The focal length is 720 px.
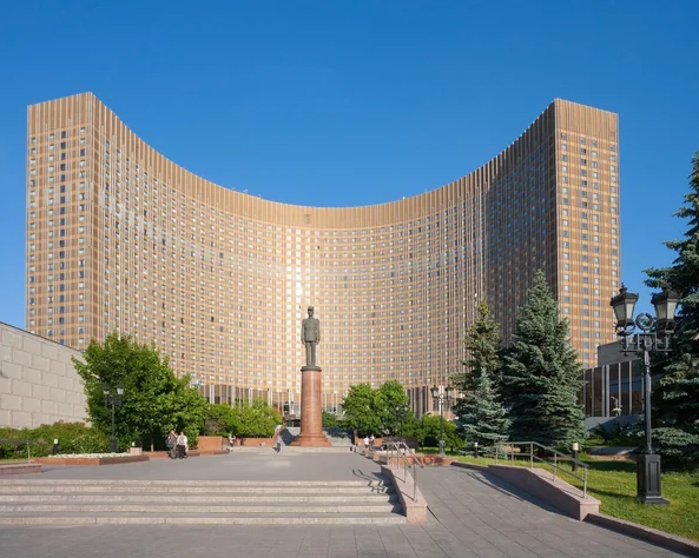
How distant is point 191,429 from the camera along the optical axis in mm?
50352

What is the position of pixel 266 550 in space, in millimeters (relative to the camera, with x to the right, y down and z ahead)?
(-1418, 4672, 12452)

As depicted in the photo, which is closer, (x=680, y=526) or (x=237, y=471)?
(x=680, y=526)

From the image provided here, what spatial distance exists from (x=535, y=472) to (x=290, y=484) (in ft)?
20.8

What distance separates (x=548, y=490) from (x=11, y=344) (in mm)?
38533

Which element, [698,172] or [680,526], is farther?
[698,172]

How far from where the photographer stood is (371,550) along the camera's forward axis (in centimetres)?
1252

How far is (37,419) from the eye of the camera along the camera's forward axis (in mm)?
48280

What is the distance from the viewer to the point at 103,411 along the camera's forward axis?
4369 cm

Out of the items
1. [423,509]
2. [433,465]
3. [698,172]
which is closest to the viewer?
[423,509]

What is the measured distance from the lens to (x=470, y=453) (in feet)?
120

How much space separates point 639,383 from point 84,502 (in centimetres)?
6507

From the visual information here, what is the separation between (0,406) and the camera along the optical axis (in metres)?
43.8

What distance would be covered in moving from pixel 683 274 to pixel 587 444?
23.6 m

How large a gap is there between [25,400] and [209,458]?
15177 millimetres

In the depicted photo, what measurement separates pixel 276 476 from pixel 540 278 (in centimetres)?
2052

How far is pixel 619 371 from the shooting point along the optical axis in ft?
258

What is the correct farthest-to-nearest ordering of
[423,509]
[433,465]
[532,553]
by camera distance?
[433,465] > [423,509] > [532,553]

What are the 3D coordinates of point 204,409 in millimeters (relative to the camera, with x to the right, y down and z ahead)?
(-12079, 10854, 60321)

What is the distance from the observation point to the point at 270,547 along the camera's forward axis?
41.6ft

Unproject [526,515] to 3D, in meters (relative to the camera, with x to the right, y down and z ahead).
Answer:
(3.97, 5.31, 16.28)

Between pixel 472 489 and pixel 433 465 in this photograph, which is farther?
pixel 433 465

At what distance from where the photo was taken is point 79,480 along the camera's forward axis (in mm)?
18644
